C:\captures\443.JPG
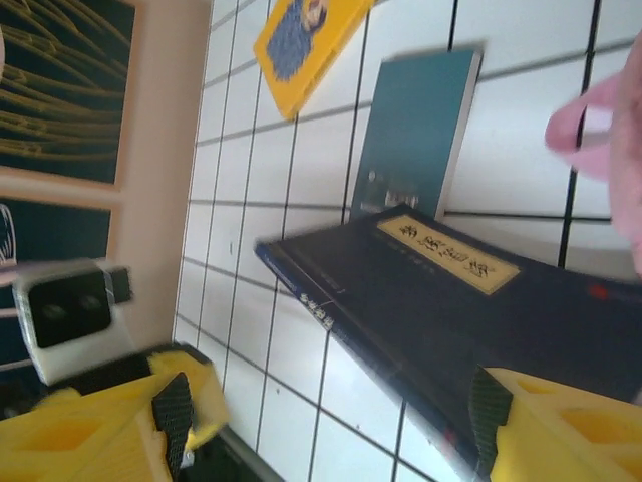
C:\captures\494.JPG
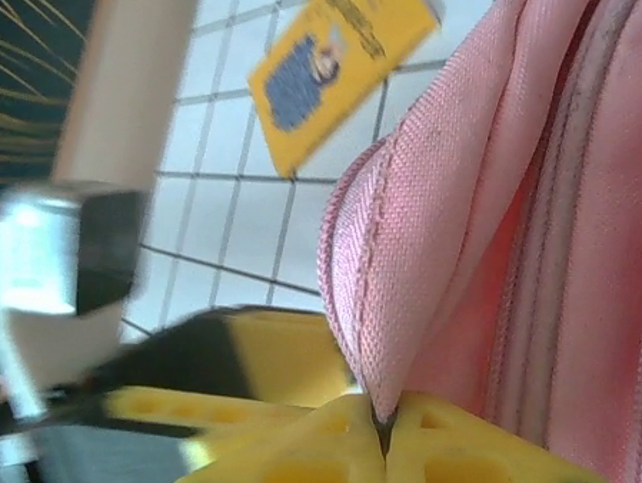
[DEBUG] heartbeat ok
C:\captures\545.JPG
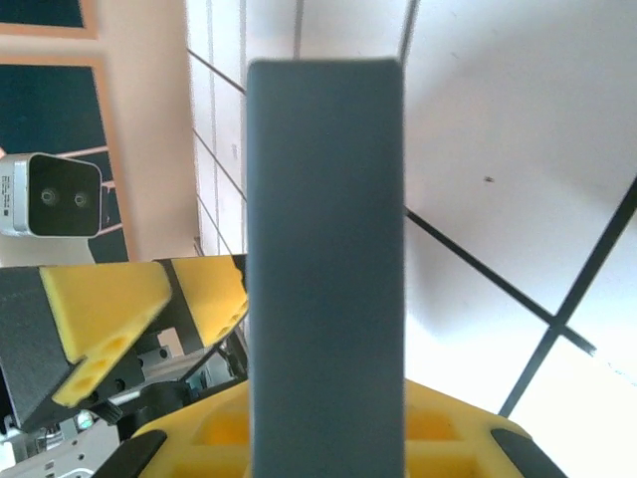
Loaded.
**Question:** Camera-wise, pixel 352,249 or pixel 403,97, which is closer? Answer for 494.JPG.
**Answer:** pixel 352,249

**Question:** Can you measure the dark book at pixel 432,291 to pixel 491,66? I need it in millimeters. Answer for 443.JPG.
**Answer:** about 183 millimetres

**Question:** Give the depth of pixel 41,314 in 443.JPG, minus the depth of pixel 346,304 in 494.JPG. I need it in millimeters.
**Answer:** 123 millimetres

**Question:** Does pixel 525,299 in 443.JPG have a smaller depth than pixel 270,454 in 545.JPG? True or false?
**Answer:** false

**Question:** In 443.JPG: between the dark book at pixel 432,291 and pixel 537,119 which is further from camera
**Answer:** pixel 537,119

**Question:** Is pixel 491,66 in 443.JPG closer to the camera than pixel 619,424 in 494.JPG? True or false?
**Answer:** false

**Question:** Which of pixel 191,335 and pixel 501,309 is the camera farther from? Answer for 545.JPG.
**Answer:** pixel 191,335

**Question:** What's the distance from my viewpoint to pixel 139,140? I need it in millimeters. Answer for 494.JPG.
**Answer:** about 818 millimetres

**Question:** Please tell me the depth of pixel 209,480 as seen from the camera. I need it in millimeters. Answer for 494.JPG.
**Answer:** about 68 millimetres

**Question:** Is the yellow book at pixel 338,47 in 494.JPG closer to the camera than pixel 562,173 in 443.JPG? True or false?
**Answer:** false

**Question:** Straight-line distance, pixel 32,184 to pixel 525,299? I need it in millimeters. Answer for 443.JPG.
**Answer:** about 687 millimetres

